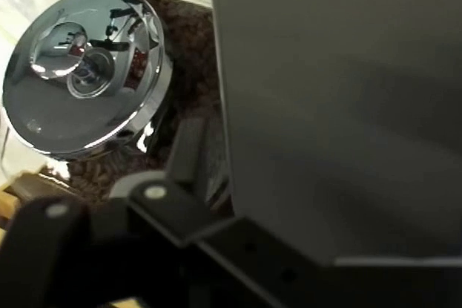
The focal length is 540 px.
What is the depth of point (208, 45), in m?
0.40
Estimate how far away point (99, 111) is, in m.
0.36
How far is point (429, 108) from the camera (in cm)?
15.7
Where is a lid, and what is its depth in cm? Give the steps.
Pixel: (88, 70)
Opposite edges: (3, 93), (165, 52)
Apparent size = √((165 − 3)² + (93 − 52)²) = 167 px
Real size ≈ 12.1 cm
Distance from the camera = focal length × real size / apparent size = 540 × 12.1 / 167 = 39.1 cm
